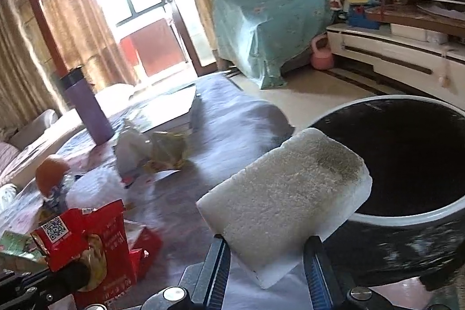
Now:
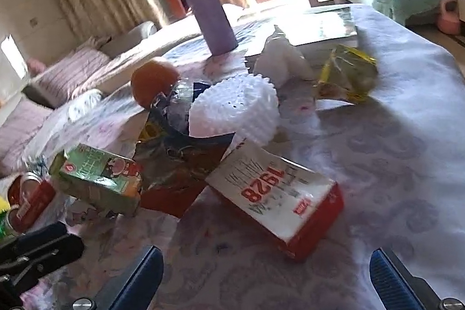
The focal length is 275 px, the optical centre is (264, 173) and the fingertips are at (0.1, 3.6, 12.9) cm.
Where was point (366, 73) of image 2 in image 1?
[183, 146]
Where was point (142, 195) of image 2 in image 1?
[49, 259]
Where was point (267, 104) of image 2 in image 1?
[112, 186]
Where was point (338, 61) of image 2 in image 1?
[162, 142]
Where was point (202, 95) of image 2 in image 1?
[74, 186]
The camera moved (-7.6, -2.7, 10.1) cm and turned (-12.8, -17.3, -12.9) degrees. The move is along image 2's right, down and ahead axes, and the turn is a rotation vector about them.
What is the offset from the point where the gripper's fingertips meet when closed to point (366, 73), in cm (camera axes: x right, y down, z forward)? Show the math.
In image 1: (183, 146)
Lens distortion: too large to triangulate
Depth ≈ 21.5 cm
Right of the camera ≈ 8.8 cm
Down from the camera ≈ -8.6 cm
Offset = (right, down, depth) − fingertips = (8.8, -8.6, 21.5) − (0.1, 3.6, 12.9) = (8.7, -12.2, 8.6) cm
Between the fingers? no
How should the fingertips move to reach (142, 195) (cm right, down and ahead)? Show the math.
In image 1: (49, 259)
Lens distortion: too large to triangulate
Depth ≈ 18.0 cm
Right of the camera ≈ -8.6 cm
Down from the camera ≈ 1.6 cm
Offset = (right, down, depth) − fingertips = (-8.6, 1.6, 18.0) − (0.1, 3.6, 12.9) = (-8.7, -2.0, 5.1) cm
Between the fingers? no
